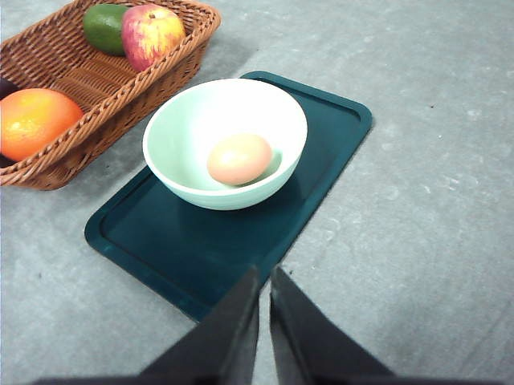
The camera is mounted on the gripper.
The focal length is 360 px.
If the wrist turned the camera away from the orange citrus, would it be turning left or right?
Right
To swap the places of the orange citrus and the red-yellow apple, which way in the image must the red-yellow apple move, left or right?
Left
In a swap of the red-yellow apple and the egg at [239, 158], is the egg at [239, 158]'s trip across the image toward the right or left?
Left
